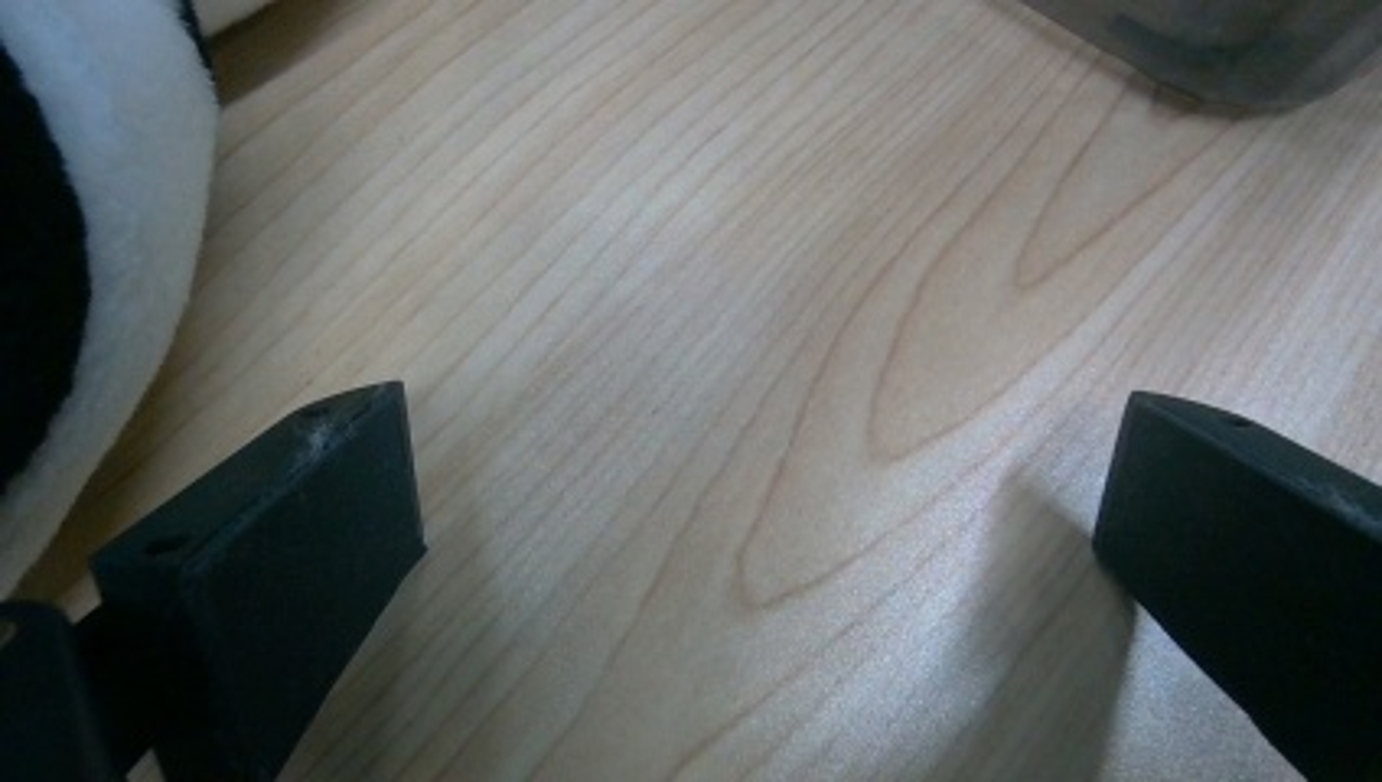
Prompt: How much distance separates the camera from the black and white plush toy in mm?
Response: 63mm.

